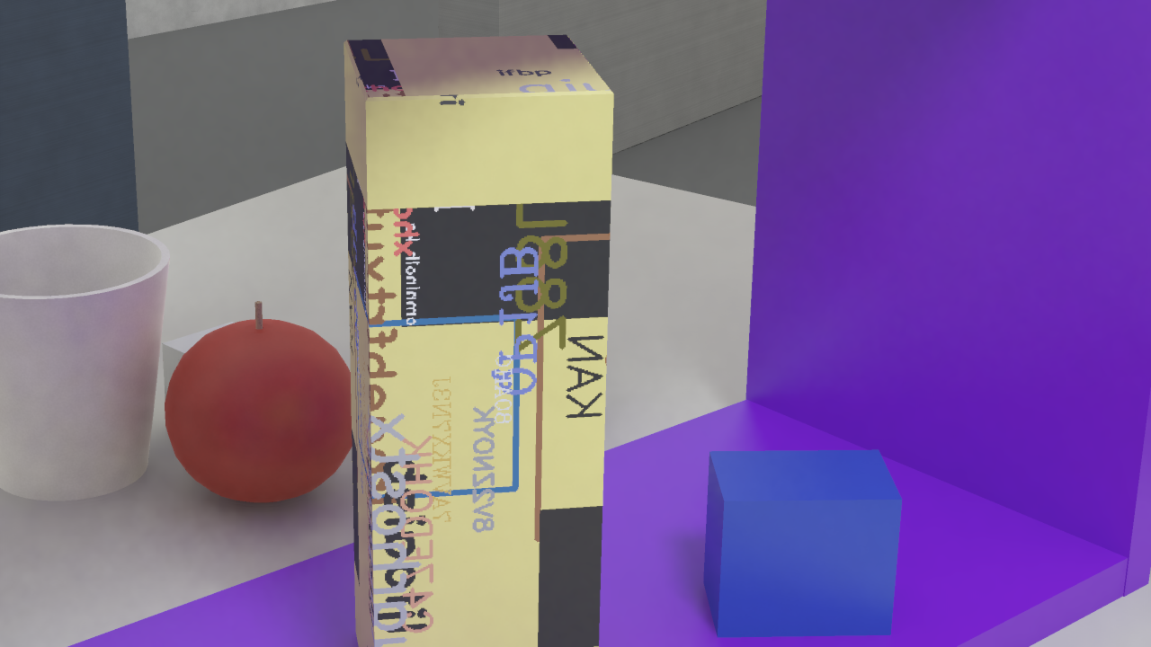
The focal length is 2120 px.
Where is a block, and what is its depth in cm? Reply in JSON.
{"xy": [800, 543], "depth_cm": 66.2}
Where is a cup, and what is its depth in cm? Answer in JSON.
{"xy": [78, 358], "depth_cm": 76.2}
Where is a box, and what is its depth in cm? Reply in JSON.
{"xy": [477, 339], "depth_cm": 57.3}
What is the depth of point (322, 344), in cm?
78.0
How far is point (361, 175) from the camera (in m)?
0.565
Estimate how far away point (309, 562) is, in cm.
71.5
